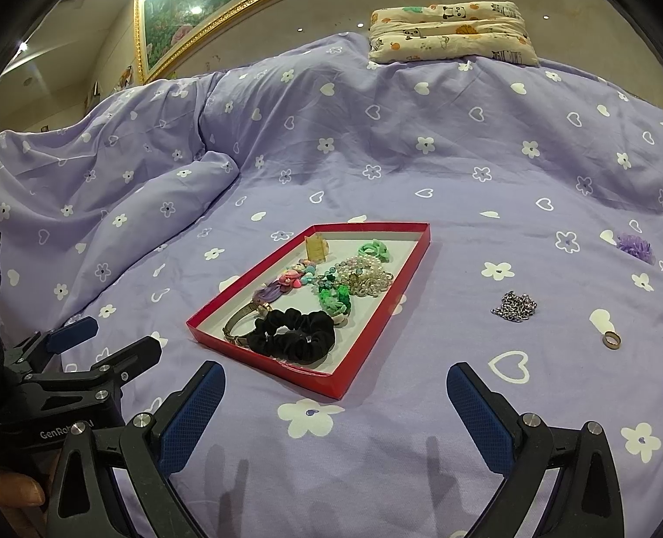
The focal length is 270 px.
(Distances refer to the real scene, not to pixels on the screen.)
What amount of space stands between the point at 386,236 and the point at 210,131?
0.78 meters

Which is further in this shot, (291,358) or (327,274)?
(327,274)

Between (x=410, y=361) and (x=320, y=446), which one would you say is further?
(x=410, y=361)

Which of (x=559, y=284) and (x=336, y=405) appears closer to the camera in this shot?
(x=336, y=405)

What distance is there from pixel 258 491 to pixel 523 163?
26.00 inches

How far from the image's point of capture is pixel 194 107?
777mm

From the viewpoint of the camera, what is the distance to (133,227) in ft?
1.77

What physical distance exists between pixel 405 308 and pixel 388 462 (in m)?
0.16

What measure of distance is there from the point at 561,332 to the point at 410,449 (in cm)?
18.7

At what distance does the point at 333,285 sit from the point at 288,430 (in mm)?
185

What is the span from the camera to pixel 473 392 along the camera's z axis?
0.249 feet

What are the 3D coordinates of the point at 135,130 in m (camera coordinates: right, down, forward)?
(-0.672, -0.494, 0.644)

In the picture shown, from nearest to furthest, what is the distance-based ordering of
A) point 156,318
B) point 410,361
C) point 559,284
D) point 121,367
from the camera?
point 121,367, point 410,361, point 559,284, point 156,318

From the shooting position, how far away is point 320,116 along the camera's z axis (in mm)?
596

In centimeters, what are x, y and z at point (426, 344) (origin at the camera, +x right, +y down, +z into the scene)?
(8.1, 6.4, 21.1)

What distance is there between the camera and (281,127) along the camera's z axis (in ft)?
2.17

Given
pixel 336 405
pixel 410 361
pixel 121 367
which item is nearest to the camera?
pixel 121 367

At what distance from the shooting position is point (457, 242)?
349 mm

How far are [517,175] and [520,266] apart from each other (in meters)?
0.30

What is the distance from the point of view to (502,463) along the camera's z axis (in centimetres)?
5.1

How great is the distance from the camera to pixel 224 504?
0.346ft

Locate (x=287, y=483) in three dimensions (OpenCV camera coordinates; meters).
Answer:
(-0.026, 0.123, 0.116)

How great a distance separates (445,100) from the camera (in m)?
0.49
